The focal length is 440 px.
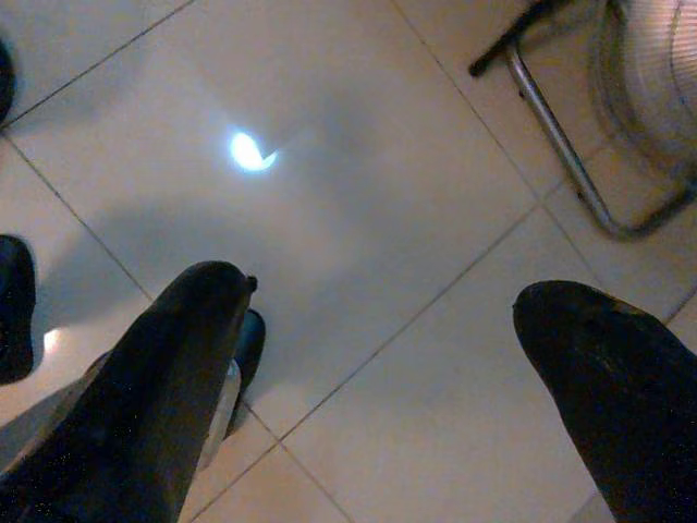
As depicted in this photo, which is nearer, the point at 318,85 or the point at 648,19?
the point at 648,19

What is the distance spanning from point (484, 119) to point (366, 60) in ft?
0.646

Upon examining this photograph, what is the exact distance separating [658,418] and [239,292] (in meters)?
0.078

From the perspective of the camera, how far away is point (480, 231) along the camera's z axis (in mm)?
675

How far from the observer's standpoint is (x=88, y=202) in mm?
598

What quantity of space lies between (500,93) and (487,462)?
563 millimetres

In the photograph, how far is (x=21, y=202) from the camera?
585 mm

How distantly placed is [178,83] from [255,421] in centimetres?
48.5

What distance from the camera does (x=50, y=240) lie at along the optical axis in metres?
0.589

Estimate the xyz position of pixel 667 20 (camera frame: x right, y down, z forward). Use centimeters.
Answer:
(34.4, -25.7, 47.6)

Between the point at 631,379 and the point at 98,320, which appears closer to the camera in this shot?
the point at 631,379

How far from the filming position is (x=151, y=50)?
1.989 ft

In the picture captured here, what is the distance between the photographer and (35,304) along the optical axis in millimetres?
585

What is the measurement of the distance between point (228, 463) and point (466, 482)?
0.358m

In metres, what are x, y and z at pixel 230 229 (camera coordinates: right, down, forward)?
(-0.164, -0.041, 0.622)

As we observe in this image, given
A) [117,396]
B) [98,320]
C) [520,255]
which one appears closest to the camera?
[117,396]

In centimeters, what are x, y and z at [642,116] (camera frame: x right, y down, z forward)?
(37.3, -18.1, 55.8)

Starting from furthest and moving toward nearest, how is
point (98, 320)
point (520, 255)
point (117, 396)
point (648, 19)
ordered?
point (520, 255) → point (98, 320) → point (648, 19) → point (117, 396)

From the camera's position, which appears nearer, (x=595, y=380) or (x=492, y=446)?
(x=595, y=380)

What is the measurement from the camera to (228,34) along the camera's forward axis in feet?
2.031

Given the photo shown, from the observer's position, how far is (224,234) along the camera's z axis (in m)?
0.621

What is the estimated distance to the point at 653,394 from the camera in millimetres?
62

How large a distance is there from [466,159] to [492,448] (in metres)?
0.442
